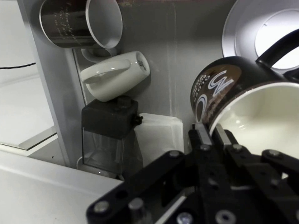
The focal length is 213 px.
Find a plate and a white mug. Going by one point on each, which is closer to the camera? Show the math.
Plate: at (235, 34), depth: about 31.4 cm
White mug: at (117, 78), depth: about 35.9 cm
Comparison: 31.4 < 35.9
Closer to the camera: plate
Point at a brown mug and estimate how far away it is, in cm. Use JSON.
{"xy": [67, 26], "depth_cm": 32.6}
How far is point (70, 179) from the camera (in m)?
0.312
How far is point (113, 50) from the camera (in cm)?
39.1
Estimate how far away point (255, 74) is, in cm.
15.6
